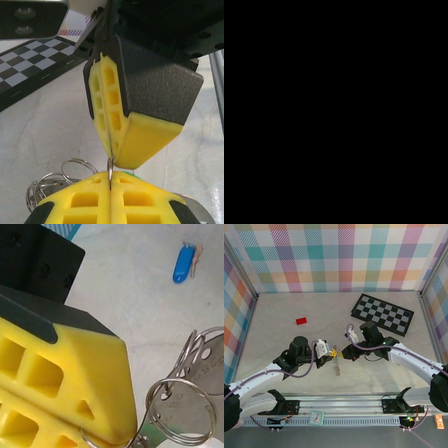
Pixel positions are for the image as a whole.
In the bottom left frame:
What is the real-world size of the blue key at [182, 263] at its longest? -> 46 millimeters.
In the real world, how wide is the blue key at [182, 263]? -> 24 millimeters.
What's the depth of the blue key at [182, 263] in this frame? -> 343 millimeters.
